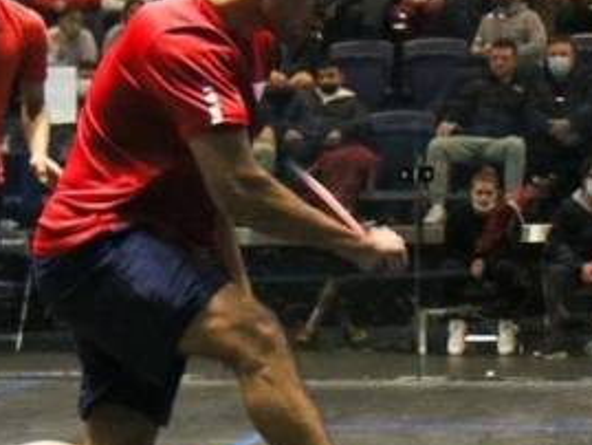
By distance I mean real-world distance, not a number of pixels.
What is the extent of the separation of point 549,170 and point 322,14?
14.7 ft

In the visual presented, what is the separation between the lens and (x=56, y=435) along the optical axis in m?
4.82

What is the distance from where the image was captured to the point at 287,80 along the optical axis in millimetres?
7188

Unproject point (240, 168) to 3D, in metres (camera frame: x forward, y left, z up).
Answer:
(2.34, 0.08, 0.08)

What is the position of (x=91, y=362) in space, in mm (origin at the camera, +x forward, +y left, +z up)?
(2675, 345, -235)

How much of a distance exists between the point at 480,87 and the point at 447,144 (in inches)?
13.7

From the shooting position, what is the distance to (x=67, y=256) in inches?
101

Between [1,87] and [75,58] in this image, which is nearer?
[1,87]

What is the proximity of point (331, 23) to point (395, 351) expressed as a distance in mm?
1868

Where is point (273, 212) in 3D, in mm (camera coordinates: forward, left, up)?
(2357, 33, 15)

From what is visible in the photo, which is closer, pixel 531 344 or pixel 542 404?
pixel 542 404

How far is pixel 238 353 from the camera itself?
2425 millimetres

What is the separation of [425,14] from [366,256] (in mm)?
5554

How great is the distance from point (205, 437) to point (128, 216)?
7.31 ft

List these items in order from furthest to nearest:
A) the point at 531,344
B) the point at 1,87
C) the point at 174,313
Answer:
1. the point at 531,344
2. the point at 1,87
3. the point at 174,313

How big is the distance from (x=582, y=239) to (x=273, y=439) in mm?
4547

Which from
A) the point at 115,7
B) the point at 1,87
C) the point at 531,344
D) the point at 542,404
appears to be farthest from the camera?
the point at 115,7

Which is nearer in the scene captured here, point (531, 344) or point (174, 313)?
point (174, 313)

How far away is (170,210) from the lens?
2.58 m

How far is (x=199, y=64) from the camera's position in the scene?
238 centimetres

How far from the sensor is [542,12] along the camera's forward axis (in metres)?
7.44

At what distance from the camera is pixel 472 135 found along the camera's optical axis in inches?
274

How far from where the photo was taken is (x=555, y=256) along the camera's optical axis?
6.82 metres
